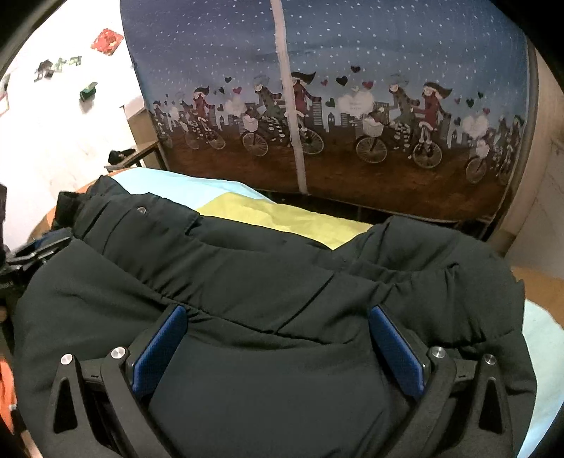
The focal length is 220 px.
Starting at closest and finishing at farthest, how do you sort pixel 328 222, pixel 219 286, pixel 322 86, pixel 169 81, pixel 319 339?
pixel 319 339 → pixel 219 286 → pixel 328 222 → pixel 322 86 → pixel 169 81

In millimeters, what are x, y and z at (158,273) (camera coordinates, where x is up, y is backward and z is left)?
(-19, -127, 80)

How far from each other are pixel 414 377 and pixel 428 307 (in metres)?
0.06

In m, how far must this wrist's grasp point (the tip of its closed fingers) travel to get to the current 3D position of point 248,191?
0.22

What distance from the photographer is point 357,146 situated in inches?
21.45

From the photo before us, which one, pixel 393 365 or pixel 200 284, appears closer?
pixel 393 365

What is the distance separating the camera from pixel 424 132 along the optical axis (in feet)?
1.40

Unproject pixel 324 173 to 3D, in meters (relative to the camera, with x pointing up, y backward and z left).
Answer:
(0.230, -0.659, -0.146)

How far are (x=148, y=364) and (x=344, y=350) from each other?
8.8 cm

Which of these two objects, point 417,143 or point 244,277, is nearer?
point 244,277

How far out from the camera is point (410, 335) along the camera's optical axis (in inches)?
2.86

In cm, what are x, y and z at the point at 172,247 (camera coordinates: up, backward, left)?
(-0.2, -13.6, 7.3)

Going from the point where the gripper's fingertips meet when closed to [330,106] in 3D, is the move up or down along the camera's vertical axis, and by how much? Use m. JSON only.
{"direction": "up", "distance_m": 0.410}

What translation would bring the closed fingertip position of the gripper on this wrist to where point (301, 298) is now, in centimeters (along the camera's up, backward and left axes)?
(0.7, 1.2, -1.1)

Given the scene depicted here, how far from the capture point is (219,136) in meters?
0.70

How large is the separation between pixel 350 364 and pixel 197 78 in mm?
841

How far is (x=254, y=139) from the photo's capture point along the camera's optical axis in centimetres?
65.9

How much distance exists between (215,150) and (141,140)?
0.76 metres

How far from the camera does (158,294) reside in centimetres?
12.1

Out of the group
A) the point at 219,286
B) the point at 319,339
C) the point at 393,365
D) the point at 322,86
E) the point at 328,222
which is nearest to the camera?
the point at 393,365

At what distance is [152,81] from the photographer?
62.6 centimetres

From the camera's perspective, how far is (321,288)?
0.12 metres

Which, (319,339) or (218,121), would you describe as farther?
(218,121)

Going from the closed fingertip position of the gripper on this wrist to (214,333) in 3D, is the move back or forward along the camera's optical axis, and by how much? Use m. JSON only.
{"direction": "back", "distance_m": 0.022}

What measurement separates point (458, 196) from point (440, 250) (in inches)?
25.02

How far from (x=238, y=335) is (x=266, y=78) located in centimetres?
64.1

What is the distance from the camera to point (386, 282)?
0.402ft
